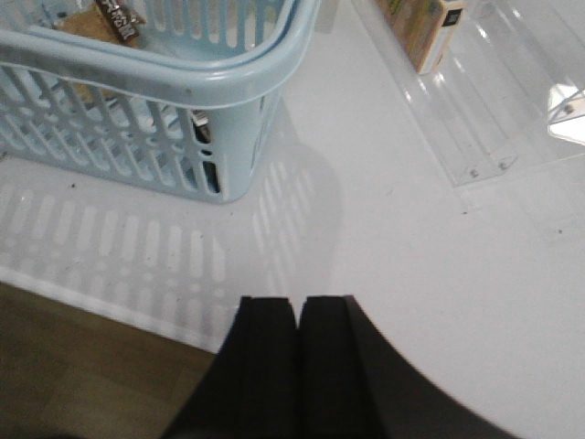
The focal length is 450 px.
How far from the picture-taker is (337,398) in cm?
7.8

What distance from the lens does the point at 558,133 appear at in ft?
1.566

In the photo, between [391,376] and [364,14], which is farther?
[364,14]

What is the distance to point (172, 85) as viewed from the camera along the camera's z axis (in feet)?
0.751

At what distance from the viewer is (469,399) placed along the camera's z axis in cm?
34.0

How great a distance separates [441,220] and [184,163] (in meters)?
0.236

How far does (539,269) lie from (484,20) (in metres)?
0.274

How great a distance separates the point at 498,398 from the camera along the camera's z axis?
0.342m

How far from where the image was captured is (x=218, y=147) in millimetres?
311

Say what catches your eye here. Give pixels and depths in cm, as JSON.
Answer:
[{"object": "white bench", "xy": [411, 246], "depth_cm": 40.0}]

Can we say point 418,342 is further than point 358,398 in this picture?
Yes

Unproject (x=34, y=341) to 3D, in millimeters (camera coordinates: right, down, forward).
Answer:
(-553, 287, 983)

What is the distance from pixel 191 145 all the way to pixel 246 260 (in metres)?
0.117

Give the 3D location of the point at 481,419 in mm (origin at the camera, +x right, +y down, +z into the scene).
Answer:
(30, 33, 70)

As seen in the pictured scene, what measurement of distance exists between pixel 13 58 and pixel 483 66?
0.469 meters

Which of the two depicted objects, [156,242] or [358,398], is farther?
[156,242]

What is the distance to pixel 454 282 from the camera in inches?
15.21

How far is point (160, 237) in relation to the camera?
1.275 ft
